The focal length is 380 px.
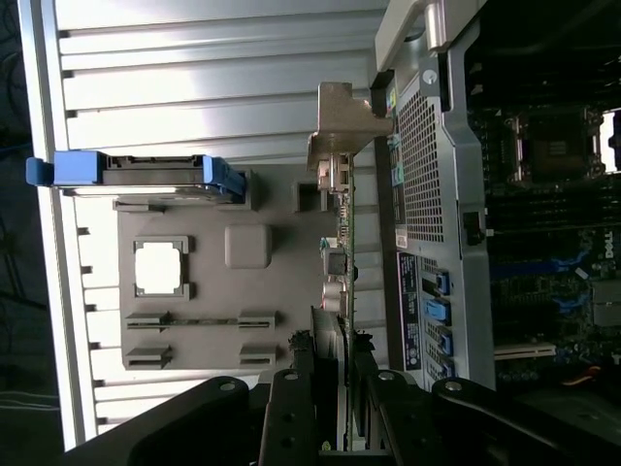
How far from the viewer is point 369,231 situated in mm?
393

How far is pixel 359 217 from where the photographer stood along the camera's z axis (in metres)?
0.393

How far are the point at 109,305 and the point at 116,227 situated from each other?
81 millimetres

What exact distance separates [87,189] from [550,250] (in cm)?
40.6

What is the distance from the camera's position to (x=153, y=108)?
0.389 metres

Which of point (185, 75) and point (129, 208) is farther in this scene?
point (185, 75)

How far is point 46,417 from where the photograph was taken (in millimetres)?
1263

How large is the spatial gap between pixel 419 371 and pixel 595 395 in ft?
0.524

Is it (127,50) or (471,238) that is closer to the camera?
(471,238)

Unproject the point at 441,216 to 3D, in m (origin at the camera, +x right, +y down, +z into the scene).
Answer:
(0.087, -0.014, 0.252)

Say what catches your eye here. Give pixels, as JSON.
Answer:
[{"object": "gpu", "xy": [342, 253]}]

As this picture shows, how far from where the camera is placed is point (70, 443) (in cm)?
39.9

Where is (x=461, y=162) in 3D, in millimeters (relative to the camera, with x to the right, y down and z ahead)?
(89, -44, 224)

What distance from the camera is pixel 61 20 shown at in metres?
0.385

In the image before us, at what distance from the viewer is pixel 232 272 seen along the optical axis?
388mm

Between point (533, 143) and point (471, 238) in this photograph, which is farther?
point (533, 143)

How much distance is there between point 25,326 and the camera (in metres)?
1.242

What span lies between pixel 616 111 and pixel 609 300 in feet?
0.604
